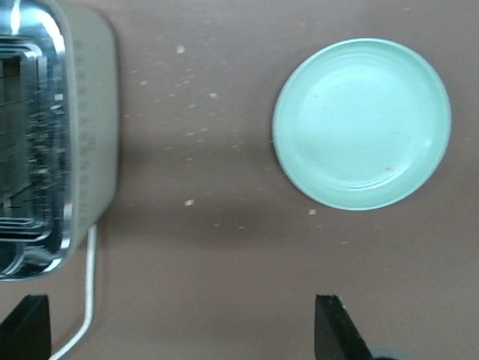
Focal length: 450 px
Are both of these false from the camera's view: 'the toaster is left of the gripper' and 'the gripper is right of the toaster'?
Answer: no
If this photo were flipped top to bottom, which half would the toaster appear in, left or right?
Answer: left
